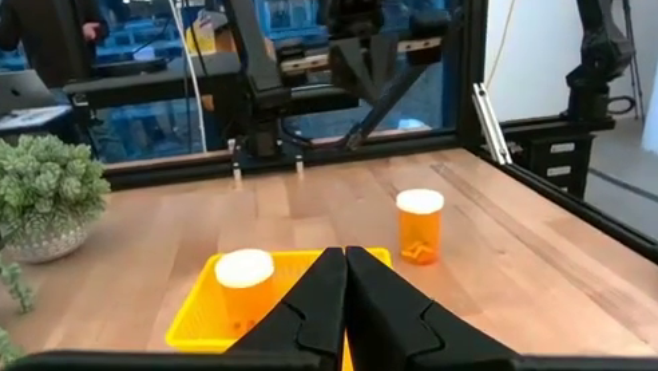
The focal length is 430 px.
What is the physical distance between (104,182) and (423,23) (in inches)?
15.96

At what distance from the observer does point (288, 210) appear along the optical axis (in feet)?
1.930

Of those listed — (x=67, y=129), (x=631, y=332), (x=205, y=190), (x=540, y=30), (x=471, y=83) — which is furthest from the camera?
(x=540, y=30)

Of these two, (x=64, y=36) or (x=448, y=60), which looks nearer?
(x=448, y=60)

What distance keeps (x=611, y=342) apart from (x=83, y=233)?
1.755 feet

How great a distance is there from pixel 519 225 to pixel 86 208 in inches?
19.76

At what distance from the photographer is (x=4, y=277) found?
14.91 inches

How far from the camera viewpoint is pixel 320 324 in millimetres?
66

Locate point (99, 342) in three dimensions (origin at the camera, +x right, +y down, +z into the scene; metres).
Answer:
(-0.195, 0.133, 0.355)

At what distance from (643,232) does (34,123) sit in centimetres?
191.4

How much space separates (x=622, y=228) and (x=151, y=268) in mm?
514

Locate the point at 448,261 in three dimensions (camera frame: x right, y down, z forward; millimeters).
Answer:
(120, 77, 444)

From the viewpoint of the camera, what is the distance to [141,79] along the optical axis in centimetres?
105.7

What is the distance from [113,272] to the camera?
46.2 centimetres

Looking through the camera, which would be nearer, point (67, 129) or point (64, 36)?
point (64, 36)

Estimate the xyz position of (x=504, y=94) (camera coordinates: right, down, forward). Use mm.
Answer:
(1093, -567, 2763)

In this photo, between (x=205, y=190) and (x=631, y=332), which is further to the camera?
(x=205, y=190)

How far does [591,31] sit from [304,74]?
56.4 centimetres

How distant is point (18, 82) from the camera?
1847mm

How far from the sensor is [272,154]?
29.45 inches

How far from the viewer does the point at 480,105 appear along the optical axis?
732 millimetres

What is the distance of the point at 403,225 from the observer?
1.422 ft

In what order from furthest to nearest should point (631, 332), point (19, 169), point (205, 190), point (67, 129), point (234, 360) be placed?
point (67, 129), point (205, 190), point (19, 169), point (631, 332), point (234, 360)
